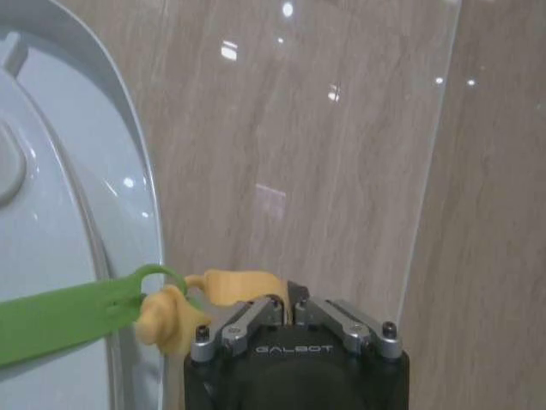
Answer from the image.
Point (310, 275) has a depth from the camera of 47 centimetres.
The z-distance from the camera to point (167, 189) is 45 centimetres.
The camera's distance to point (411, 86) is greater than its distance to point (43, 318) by 34 centimetres.
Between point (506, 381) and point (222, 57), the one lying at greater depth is point (222, 57).
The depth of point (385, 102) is 47 centimetres.
